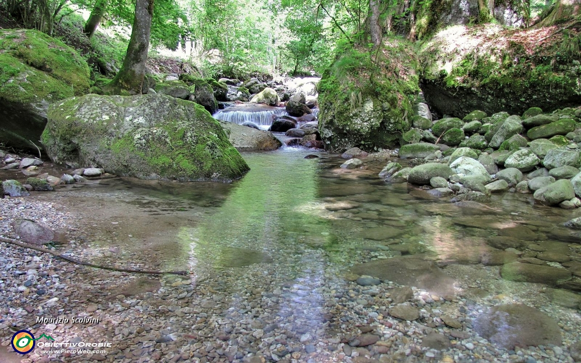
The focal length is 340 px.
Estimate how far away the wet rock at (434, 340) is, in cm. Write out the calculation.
Edge pixels: (422, 338), (450, 345)
Actual span ≈ 17.6 cm
Span in the image = √((450 - 422)² + (345 - 338)²) = 29 px
Distance from the camera = focal length × actual span / span in the image = 340 × 17.6 / 29 = 206.3 cm
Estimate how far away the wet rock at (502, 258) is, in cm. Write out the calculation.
Edge pixels: (481, 257), (518, 257)
Actual span ≈ 35.5 cm
Span in the image = 518 - 481 = 37 px
Distance from the camera = focal length × actual span / span in the image = 340 × 35.5 / 37 = 326.2 cm
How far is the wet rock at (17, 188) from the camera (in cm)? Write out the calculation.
Edge pixels: (3, 193), (28, 191)
Actual span ≈ 33.7 cm
Span in the image = √((28 - 3)² + (193 - 191)²) = 25 px
Distance from the camera = focal length × actual span / span in the image = 340 × 33.7 / 25 = 458.3 cm
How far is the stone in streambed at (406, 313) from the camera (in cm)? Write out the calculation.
Edge pixels: (389, 309), (419, 315)
Actual span ≈ 21.5 cm
Span in the image = √((419 - 389)² + (315 - 309)²) = 31 px
Distance from the camera = focal length × actual span / span in the image = 340 × 21.5 / 31 = 235.8 cm
